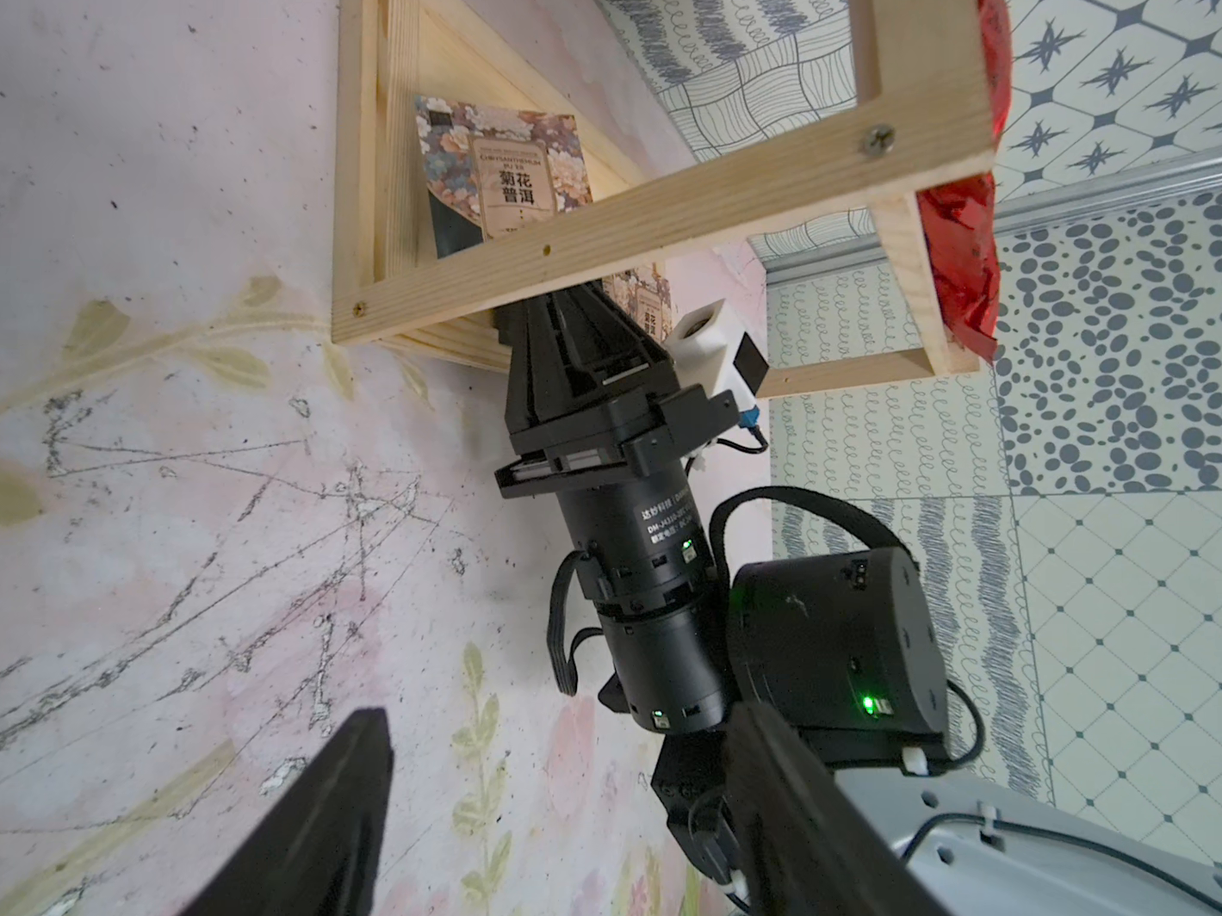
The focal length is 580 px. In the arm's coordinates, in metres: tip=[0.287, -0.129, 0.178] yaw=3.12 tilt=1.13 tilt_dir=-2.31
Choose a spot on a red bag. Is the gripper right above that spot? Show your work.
Red bag: at (958, 207)
Spot straight below the gripper: (152, 668)
Error right in the image ≈ 0.168 m
Error up in the image ≈ 0.157 m
Image right, in the arm's axes = (cos(yaw), sin(yaw)) = (cos(3.12), sin(3.12)) = (-1.000, 0.022)
Image up, in the arm's axes = (-sin(yaw), cos(yaw)) = (-0.022, -1.000)
Move = error right · image right + error up · image up = 0.168 · (-1.000, 0.022) + 0.157 · (-0.022, -1.000) = (-0.171, -0.153) m
Target = tip + move = (0.287, -0.129) + (-0.171, -0.153) = (0.116, -0.282) m
Distance to move = √((-0.171)² + (-0.153)²) = 0.229 m
Lined up (within 0.02 m)? 0.229 ≥ 0.02, so no
